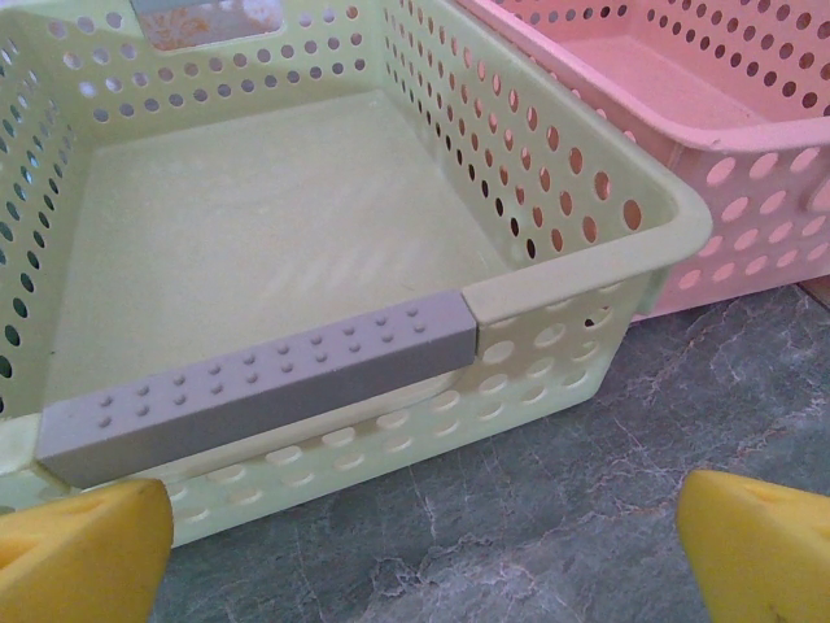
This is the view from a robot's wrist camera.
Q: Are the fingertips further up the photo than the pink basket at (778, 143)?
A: no
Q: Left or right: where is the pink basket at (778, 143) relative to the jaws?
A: right
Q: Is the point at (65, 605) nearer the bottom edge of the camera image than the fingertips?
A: yes
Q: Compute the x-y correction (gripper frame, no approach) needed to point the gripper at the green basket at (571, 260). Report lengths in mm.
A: right by 32mm / up by 34mm
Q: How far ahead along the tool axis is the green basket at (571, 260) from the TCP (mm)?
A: 33mm
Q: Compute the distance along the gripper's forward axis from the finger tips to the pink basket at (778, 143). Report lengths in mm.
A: 62mm
